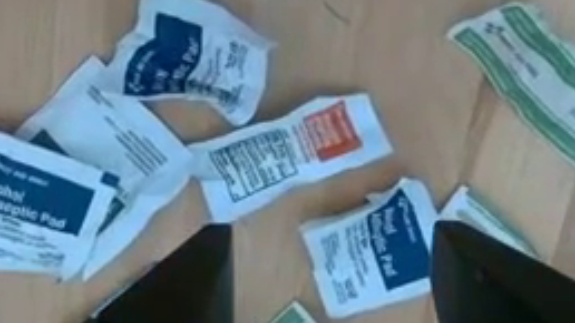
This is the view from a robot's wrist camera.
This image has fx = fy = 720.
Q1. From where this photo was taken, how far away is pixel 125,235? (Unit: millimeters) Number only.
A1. 235

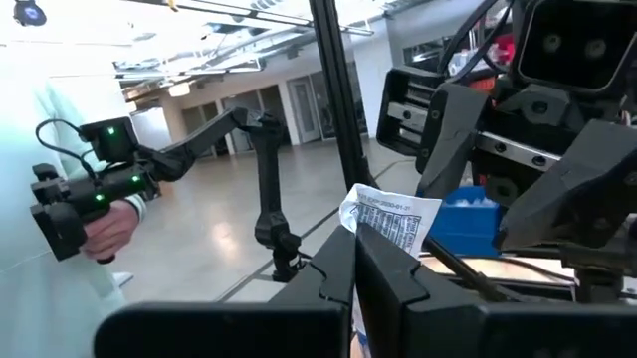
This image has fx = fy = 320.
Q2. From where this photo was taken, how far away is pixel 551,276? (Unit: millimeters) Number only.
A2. 577

